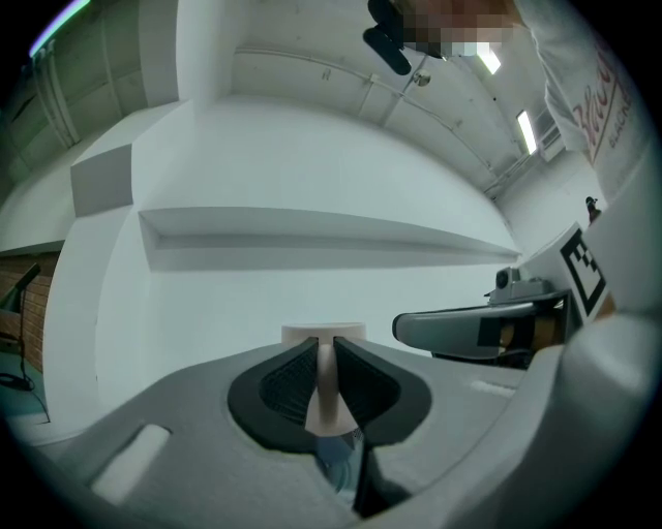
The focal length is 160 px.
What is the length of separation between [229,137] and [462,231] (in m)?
1.556

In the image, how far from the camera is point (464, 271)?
3.243 feet

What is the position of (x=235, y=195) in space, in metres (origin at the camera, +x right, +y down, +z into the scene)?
(-0.308, -0.217, 0.446)

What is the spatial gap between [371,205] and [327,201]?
21.0cm

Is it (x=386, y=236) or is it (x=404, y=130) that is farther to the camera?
(x=404, y=130)

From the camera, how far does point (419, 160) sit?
1.351 meters

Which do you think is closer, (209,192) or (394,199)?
(209,192)

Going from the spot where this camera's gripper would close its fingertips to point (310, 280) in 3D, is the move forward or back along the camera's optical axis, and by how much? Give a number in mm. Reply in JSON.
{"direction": "forward", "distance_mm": 471}

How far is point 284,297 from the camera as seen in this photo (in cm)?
52.5

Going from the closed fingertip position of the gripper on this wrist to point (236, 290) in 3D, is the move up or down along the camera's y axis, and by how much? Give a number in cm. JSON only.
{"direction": "down", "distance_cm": 4.7}

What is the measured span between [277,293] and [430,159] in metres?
2.380

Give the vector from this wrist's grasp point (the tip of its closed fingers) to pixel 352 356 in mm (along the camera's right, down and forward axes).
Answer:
(7, 8, -20)

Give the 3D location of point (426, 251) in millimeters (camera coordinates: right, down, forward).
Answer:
(622, -63, 898)

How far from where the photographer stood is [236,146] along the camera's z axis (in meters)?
0.563

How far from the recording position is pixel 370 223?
2.089 ft

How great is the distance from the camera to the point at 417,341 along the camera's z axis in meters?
0.097

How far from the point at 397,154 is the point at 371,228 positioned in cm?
102.6

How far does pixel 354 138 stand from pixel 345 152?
32.9cm

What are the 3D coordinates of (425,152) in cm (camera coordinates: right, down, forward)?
(135.5, -153.6, 171.5)

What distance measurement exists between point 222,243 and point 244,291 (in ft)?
0.705

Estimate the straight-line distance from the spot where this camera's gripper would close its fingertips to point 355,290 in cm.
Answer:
52.6

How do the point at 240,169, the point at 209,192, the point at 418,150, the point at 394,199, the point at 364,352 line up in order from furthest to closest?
the point at 418,150 → the point at 394,199 → the point at 240,169 → the point at 209,192 → the point at 364,352

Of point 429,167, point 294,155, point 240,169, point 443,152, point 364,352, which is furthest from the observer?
point 443,152

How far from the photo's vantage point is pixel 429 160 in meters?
1.556

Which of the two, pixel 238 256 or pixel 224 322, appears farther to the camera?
pixel 238 256

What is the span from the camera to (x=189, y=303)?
406 mm

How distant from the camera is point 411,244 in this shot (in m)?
0.871
